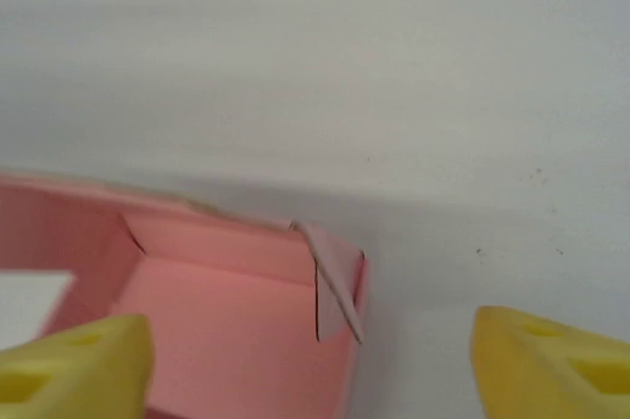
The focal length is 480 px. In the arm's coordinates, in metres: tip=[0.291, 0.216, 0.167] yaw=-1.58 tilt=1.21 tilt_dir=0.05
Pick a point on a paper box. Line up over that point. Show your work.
Paper box: at (252, 303)
Where the gripper would land: below the picture
Gap right in the picture ≈ -0.057 m
Gap up in the picture ≈ 0.082 m
Picture right, in the arm's axes = (cos(yaw), sin(yaw)) = (cos(-1.58), sin(-1.58)) = (-0.009, -1.000)
Picture up, in the arm's axes = (-sin(yaw), cos(yaw)) = (1.000, -0.009)
Move = gap right × picture right + gap up × picture up = -0.057 × (-0.009, -1.000) + 0.082 × (1.000, -0.009) = (0.083, 0.056) m
New position = tip + move = (0.291, 0.216) + (0.083, 0.056) = (0.374, 0.272) m
Length of the move = √(0.083² + 0.056²) = 0.100 m
Lined up before moving (within 0.02 m)? 0.100 ≥ 0.02, so no
